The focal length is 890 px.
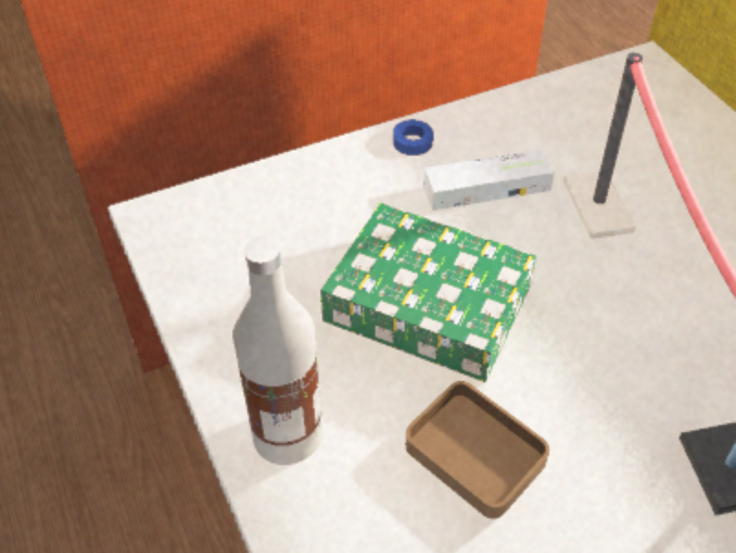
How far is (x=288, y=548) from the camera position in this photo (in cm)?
91.9

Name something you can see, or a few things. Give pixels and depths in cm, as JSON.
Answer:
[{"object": "tray", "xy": [476, 449], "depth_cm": 98.1}, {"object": "box", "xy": [487, 180], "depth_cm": 120.9}]

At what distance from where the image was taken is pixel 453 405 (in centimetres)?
101.8

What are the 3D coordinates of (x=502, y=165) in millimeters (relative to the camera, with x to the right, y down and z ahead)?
(188, -154, 1228)

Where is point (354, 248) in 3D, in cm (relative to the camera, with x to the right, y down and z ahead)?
(-1.6, -3.5, 109.8)

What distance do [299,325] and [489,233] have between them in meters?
0.436

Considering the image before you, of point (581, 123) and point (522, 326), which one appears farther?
point (581, 123)

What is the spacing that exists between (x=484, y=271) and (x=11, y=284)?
1516 millimetres

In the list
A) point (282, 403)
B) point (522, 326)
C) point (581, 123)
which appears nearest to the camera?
point (282, 403)

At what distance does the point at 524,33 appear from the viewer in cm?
181.8

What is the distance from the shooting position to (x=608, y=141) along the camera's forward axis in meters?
1.127

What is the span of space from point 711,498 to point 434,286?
0.383 m

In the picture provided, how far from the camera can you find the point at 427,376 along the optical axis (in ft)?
3.438

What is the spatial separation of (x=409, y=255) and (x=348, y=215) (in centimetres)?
16.1

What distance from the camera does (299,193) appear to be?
124.8cm

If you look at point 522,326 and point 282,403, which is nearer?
point 282,403

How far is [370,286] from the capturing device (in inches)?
41.67

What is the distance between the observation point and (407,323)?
3.362 feet
